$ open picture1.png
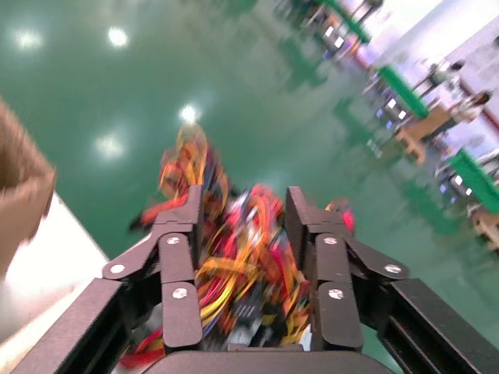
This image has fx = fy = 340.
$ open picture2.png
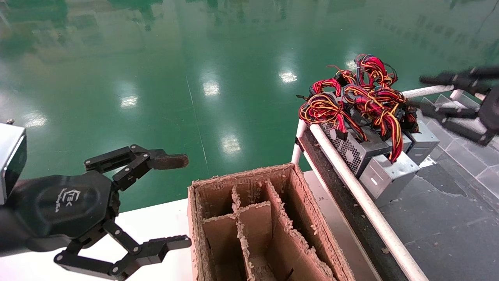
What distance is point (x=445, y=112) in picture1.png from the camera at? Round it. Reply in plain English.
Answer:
Point (x=445, y=112) in picture1.png sits about 4.3 meters away.
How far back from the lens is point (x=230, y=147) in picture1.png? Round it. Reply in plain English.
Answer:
I'd say 2.3 meters.
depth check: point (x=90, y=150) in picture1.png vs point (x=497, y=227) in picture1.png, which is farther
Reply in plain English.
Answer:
point (x=497, y=227) in picture1.png
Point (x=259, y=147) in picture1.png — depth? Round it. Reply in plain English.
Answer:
Approximately 2.5 meters.
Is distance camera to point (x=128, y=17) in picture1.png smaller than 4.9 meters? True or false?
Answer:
True
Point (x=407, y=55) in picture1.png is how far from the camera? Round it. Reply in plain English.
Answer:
That's 4.9 meters.
